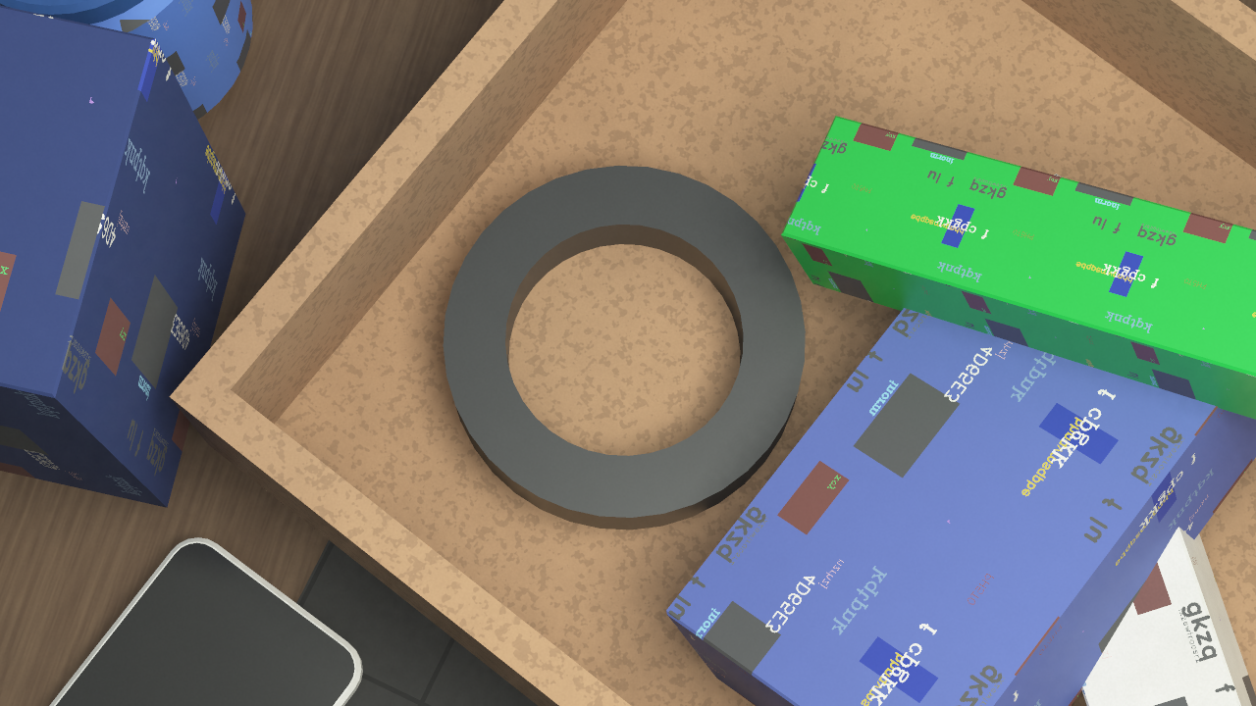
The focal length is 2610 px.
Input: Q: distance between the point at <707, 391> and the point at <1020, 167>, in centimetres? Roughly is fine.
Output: Approximately 14 centimetres
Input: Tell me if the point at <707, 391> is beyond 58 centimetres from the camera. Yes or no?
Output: Yes
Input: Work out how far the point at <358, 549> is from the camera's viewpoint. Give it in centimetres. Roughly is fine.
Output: Approximately 78 centimetres
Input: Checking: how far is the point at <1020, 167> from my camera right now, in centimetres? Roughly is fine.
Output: Approximately 77 centimetres
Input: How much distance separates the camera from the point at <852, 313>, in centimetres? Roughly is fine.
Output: Approximately 86 centimetres
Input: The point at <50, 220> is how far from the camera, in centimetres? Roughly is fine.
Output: Approximately 69 centimetres
